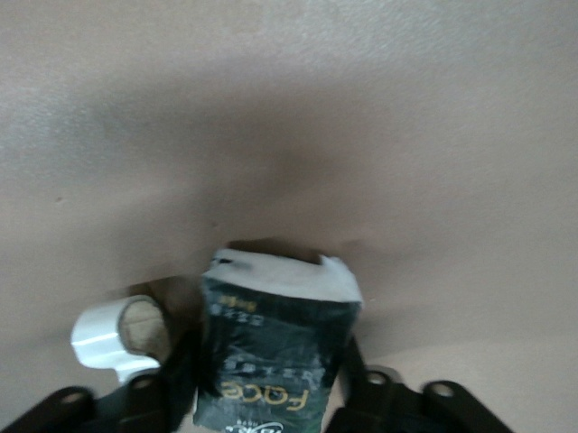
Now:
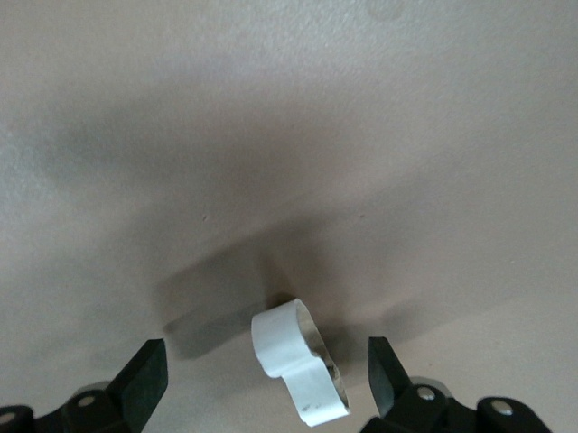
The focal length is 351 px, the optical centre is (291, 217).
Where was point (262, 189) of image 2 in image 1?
[115, 182]
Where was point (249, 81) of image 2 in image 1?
[102, 73]
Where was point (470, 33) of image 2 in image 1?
[327, 61]
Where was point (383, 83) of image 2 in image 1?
[236, 97]
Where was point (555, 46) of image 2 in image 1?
[414, 89]
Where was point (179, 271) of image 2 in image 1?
[33, 247]
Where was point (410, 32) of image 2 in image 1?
[264, 49]
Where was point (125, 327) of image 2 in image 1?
out of view
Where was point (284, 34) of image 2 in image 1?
[136, 32]
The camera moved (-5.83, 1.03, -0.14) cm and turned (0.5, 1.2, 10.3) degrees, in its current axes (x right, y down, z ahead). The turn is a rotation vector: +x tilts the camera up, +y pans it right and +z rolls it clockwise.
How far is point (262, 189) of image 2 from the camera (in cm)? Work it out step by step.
Match in image 1: (115, 182)
Lens distortion: small
Without the rotation = (115, 182) rotated by (-0.5, -1.2, -10.3) degrees = (103, 218)
Disparity in x = 103 - 262 = -159 px
Pixels from centre = 103 - 291 = -188 px
Depth = (focal length * move right - pixels from centre * move ahead) / disparity = (351 * (-5.83) - (-188) * (-0.14)) / (-159) = (-2046.33 - 26.32) / (-159) = -2072.65 / (-159) = 13.0 cm
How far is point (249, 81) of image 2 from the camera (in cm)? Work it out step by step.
Match in image 1: (102, 73)
Lens distortion: small
Without the rotation = (102, 73) rotated by (-0.5, -1.2, -10.3) degrees = (70, 112)
Disparity in x = 70 - 249 = -179 px
Pixels from centre = 70 - 291 = -221 px
Depth = (focal length * move right - pixels from centre * move ahead) / disparity = (351 * (-5.83) - (-221) * (-0.14)) / (-179) = (-2046.33 - 30.94) / (-179) = -2077.27 / (-179) = 11.6 cm
